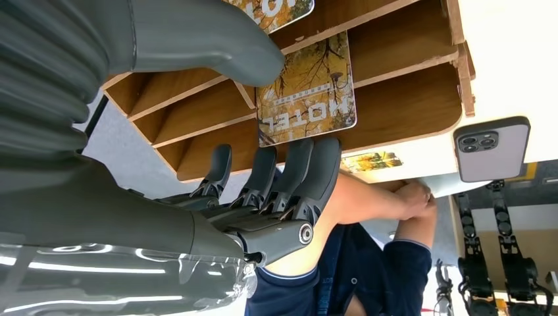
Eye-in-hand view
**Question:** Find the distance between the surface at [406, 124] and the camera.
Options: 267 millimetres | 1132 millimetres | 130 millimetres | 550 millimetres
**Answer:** 130 millimetres

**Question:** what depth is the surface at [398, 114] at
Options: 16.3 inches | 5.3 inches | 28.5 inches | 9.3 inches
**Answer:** 5.3 inches

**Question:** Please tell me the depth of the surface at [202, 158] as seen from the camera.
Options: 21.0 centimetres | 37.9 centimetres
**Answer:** 21.0 centimetres

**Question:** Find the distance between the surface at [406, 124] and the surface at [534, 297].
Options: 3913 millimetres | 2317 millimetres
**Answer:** 2317 millimetres

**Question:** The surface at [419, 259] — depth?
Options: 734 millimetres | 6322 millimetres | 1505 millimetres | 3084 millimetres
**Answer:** 734 millimetres

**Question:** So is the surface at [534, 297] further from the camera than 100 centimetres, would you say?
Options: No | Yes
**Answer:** Yes

